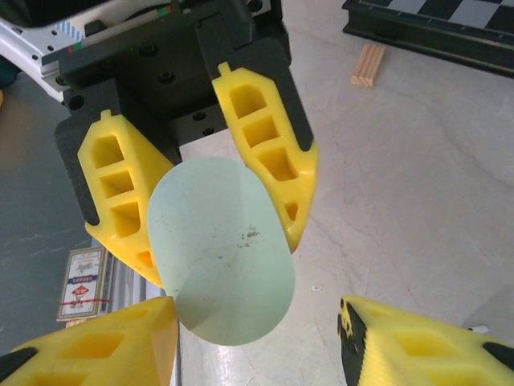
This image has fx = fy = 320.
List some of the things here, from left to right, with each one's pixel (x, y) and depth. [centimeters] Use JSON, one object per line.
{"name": "small wooden block", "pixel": [371, 56], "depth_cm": 42.6}
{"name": "chessboard", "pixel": [479, 34], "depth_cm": 36.3}

